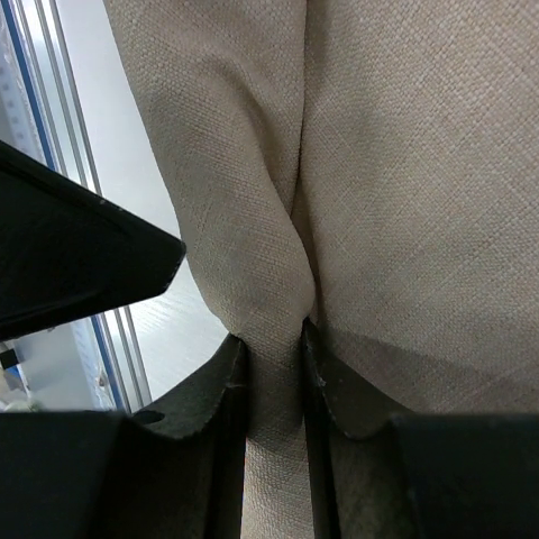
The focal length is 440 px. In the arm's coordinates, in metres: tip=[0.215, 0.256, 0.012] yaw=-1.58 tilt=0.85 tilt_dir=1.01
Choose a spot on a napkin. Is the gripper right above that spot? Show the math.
Napkin: pixel (273, 371)
Spot straight below the gripper: (291, 323)
Error right in the picture ~ 0.016 m (as if seen from straight overhead; perspective puts the point's pixel left of the landing spot)
Error up in the picture ~ 0.002 m
Picture right, in the arm's axes = (cos(yaw), sin(yaw)) = (cos(-1.58), sin(-1.58)) = (-0.009, -1.000)
Picture up, in the arm's axes = (-sin(yaw), cos(yaw)) = (1.000, -0.009)
Move = error right * picture right + error up * picture up = 0.016 * (-0.009, -1.000) + 0.002 * (1.000, -0.009) = (0.002, -0.016) m
Target = tip + move = (0.215, 0.256) + (0.002, -0.016) = (0.217, 0.240) m
Distance to move = sqrt(0.002**2 + (-0.016)**2) = 0.016 m
Lined up (within 0.02 m)? 0.016 < 0.02, so yes
